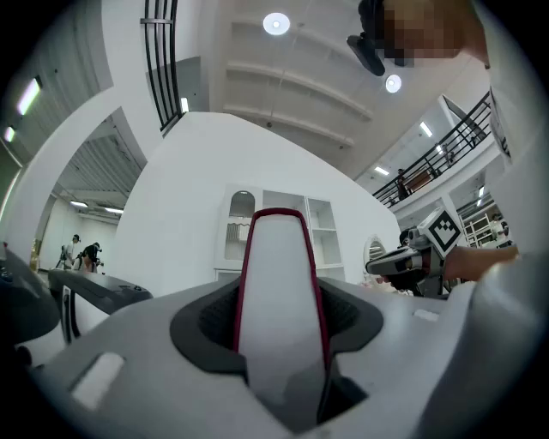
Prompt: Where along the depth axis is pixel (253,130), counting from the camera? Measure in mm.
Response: Roughly 1747 mm

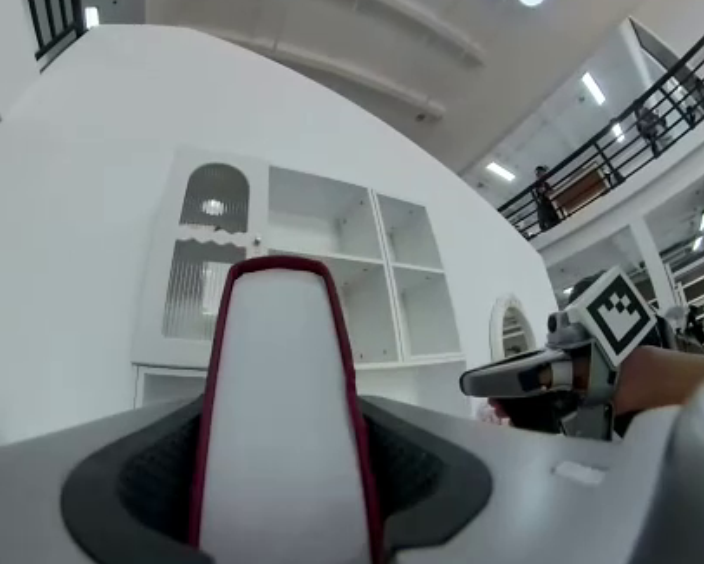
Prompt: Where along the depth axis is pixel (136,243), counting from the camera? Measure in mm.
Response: Roughly 649 mm

